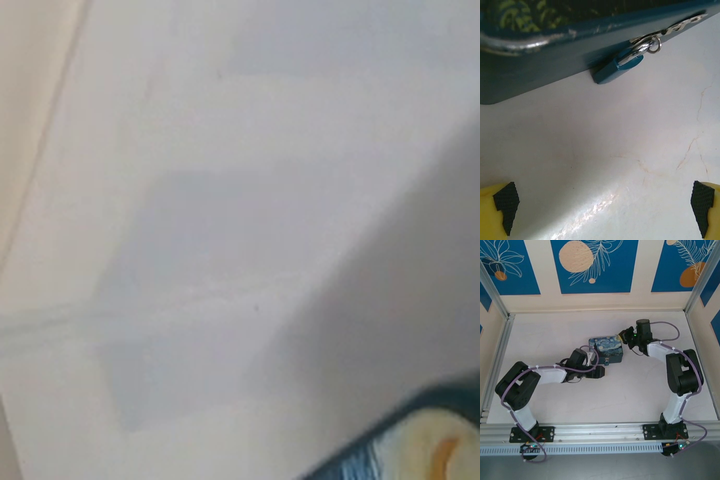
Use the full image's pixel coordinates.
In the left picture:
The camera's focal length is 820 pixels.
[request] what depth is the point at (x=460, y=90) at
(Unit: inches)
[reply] 8.0 in.
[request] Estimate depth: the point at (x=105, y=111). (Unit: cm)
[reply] 41.3 cm.
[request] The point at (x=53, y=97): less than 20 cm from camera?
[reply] No.
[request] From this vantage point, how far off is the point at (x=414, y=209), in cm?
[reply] 22.5 cm.
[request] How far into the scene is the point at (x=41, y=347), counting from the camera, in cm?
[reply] 59.3 cm.
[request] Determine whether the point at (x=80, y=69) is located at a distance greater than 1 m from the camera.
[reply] No.
